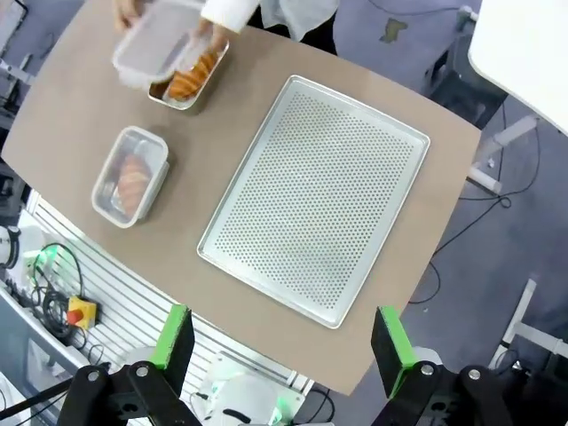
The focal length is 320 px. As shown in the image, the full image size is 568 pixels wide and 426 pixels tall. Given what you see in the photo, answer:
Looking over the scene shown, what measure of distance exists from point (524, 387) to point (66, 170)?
210.8cm

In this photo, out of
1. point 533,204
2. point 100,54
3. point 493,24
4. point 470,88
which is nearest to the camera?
point 493,24

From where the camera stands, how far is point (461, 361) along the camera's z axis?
4.423 feet

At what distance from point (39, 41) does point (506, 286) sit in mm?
3867

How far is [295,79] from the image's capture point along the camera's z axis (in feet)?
2.02

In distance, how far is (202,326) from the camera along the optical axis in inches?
29.58

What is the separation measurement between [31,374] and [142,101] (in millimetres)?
962

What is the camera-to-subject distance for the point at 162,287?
625 mm

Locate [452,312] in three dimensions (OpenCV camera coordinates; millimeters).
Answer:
(808, 449, 1374)

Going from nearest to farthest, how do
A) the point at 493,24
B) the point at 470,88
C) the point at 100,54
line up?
1. the point at 493,24
2. the point at 100,54
3. the point at 470,88

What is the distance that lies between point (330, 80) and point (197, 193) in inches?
13.88

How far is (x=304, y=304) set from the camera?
586 millimetres

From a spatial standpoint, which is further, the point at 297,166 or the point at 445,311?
the point at 445,311

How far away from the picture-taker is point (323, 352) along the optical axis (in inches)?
22.75

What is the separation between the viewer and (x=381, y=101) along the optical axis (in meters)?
0.59

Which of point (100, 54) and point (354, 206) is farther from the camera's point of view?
point (100, 54)

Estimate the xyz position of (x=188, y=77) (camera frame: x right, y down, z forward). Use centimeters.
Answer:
(-20.0, -29.6, 60.9)

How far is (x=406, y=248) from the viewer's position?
22.49 inches

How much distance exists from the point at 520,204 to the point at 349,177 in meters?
1.33

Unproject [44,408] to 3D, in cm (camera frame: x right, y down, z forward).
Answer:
(-77.7, 61.2, 70.0)

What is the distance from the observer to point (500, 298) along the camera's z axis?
1.34 meters

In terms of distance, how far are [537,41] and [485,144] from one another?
0.53m

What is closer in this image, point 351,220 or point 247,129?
point 351,220
